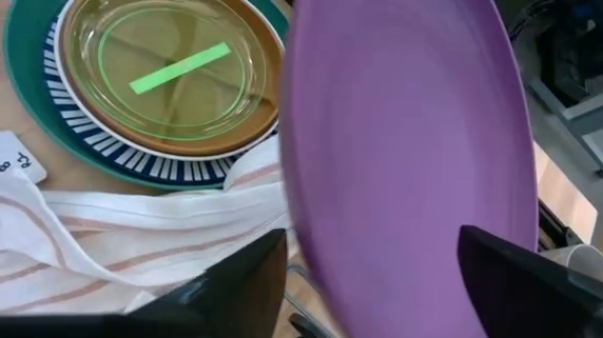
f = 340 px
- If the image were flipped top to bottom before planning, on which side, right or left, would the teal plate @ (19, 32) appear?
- Left
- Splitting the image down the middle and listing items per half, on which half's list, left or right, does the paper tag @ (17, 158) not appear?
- Right
